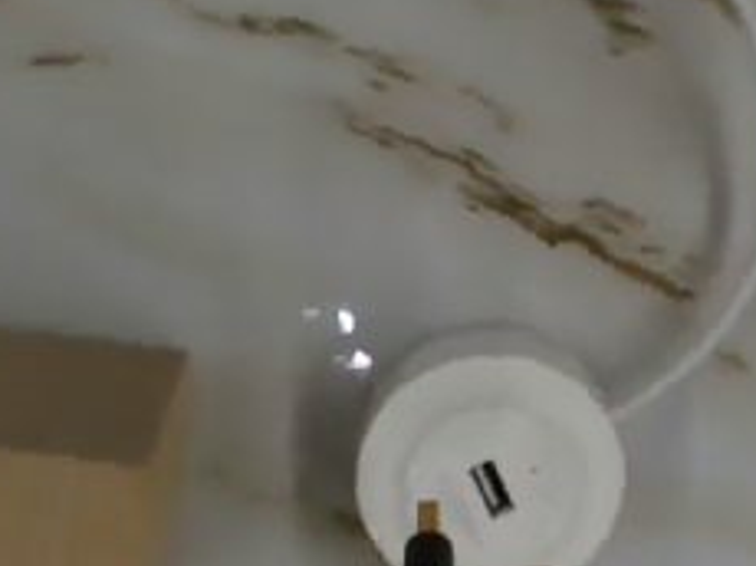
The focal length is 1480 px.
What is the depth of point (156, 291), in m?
0.33
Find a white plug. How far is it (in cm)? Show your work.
Pixel: (491, 442)
Endpoints: (363, 446), (623, 455)
Size in pixels = sqrt((623 - 363)^2 + (455 - 446)^2) = 260 px
True size ≈ 5.7 cm
Distance from the camera = focal length * true size / size in pixels = 1480 * 5.7 / 260 = 32.4 cm
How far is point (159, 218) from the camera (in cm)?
32.1
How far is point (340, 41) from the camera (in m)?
0.31
